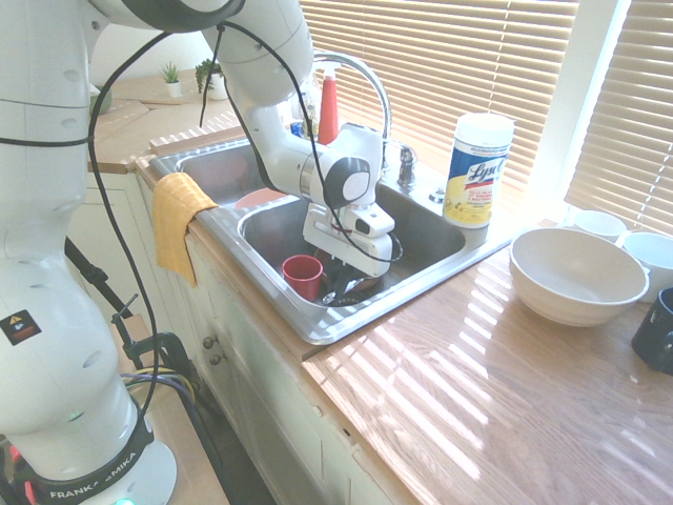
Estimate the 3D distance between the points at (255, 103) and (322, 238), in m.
0.358
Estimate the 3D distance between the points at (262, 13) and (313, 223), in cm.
46.3
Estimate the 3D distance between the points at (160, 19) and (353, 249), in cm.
52.3
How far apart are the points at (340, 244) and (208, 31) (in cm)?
44.7
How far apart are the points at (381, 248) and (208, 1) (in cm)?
49.5
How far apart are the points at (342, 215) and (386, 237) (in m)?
0.089
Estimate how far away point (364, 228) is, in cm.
71.7
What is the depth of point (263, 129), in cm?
61.5
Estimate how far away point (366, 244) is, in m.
0.746
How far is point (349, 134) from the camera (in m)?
0.666
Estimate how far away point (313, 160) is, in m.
0.631
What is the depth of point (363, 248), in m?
0.754
